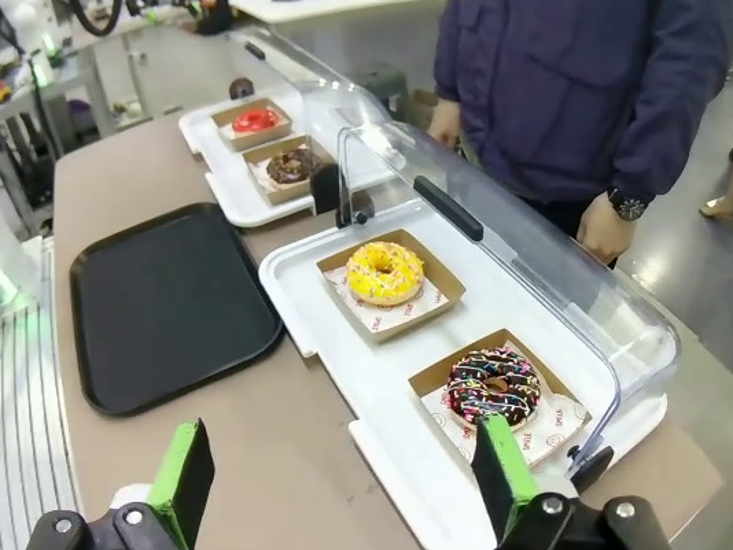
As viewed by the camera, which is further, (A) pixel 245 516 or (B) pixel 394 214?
(B) pixel 394 214

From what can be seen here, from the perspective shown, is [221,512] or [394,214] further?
[394,214]

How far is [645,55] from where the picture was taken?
0.554 metres

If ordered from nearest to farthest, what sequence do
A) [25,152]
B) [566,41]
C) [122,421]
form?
1. [122,421]
2. [566,41]
3. [25,152]

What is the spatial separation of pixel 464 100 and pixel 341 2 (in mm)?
1213

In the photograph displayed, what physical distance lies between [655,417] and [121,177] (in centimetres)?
94.3

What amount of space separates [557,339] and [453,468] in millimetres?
205

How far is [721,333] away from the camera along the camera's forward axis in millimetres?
1487

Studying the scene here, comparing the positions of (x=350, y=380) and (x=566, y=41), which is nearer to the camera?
(x=350, y=380)

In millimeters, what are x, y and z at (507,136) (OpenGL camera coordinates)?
(230, 227, -769)

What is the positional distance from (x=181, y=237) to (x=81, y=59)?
3.870 feet

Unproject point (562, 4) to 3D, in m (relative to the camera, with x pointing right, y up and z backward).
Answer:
(0.266, 0.370, -0.572)

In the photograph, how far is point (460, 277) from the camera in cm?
62.4

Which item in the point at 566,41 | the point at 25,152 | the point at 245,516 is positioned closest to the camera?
the point at 245,516

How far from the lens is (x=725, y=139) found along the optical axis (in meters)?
2.503

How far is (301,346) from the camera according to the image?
0.527 meters

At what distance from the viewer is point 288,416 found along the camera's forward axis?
0.494 metres

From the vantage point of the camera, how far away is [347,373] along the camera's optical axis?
52.2cm

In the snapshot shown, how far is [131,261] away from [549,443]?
2.008 feet

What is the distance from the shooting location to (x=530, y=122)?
28.26 inches

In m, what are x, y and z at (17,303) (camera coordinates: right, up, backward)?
(-0.706, -0.059, -0.828)

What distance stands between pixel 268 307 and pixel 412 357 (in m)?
0.190

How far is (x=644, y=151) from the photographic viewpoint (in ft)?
1.823
